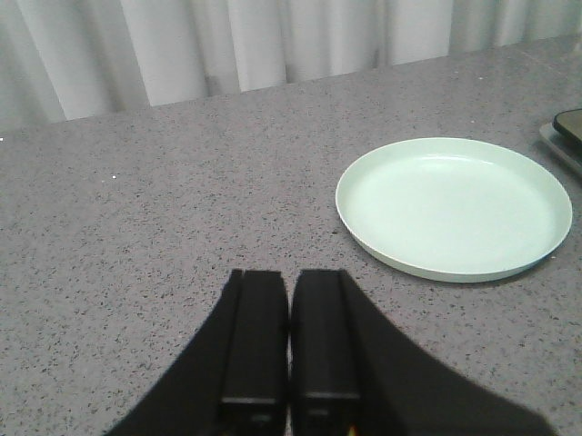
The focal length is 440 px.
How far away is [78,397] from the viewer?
28.4 centimetres

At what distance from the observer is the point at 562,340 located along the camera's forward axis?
0.279 m

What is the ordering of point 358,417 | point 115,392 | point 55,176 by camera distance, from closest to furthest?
1. point 358,417
2. point 115,392
3. point 55,176

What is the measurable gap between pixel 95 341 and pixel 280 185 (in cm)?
21.4

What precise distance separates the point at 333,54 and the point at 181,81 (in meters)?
0.223

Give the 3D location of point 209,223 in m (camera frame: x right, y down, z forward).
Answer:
(-0.076, 0.024, 0.410)

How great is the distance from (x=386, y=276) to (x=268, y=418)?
0.273 m

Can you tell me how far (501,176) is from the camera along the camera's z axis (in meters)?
0.412

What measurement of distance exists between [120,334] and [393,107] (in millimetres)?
403

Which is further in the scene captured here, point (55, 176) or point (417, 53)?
point (417, 53)

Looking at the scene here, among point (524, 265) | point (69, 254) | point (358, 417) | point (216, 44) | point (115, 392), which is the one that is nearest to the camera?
point (358, 417)

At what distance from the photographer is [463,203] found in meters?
0.389

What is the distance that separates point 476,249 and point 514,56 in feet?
1.377

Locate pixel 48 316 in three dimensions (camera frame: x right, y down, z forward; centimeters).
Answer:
(-18.4, 9.0, 34.1)

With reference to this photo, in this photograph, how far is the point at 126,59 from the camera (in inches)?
25.52

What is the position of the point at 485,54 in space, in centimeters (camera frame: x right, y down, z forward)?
(28.4, -21.2, 66.1)

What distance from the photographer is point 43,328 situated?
1.091 ft

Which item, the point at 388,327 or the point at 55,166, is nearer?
the point at 388,327

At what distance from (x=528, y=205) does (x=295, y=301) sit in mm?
337

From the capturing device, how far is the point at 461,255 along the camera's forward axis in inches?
13.45

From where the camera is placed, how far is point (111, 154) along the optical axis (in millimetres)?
538

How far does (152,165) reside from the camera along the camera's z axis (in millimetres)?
508

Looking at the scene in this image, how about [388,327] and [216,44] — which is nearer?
[388,327]
